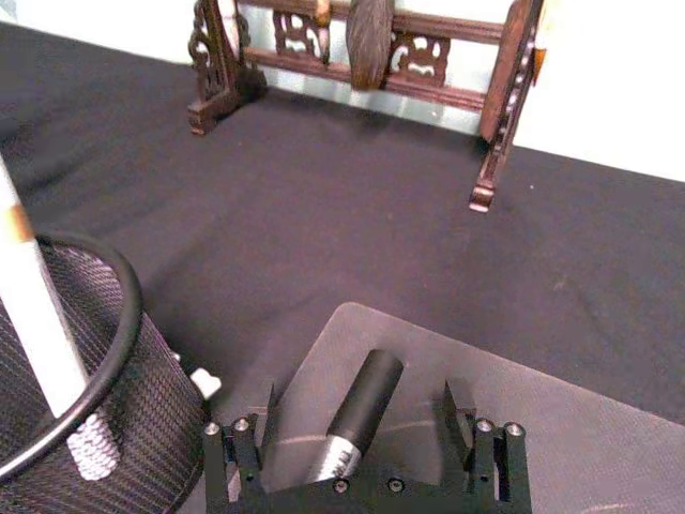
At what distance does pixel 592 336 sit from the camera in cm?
22.4

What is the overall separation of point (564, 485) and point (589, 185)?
0.223 meters

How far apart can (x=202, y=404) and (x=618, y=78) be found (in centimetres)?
33.5

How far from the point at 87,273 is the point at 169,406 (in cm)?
5.8

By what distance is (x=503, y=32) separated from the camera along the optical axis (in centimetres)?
25.6

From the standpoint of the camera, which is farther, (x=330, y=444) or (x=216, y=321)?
(x=216, y=321)

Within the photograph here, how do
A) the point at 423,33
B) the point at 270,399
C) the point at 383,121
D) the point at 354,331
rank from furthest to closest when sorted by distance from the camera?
the point at 383,121, the point at 423,33, the point at 354,331, the point at 270,399

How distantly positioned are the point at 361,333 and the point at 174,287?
0.383 feet

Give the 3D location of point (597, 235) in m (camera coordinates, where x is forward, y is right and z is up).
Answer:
(0.277, 0.171, 0.015)

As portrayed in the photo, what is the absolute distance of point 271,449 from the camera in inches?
7.40

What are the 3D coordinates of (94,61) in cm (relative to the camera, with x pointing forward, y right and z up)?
(49.6, -29.2, 23.3)

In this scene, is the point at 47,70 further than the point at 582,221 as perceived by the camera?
Yes

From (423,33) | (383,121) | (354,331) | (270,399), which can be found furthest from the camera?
(383,121)

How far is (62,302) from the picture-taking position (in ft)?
0.535

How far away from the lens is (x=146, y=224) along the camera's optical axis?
29.5 centimetres

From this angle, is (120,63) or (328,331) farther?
(120,63)

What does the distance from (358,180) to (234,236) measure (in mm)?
103

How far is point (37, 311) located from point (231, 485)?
103 mm

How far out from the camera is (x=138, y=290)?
5.15 inches

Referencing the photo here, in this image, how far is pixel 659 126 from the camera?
296 millimetres

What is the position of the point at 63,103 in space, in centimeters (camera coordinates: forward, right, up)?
(42.3, -28.0, 15.6)

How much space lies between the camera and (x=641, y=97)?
0.291m

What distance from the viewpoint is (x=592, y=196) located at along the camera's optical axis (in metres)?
0.304
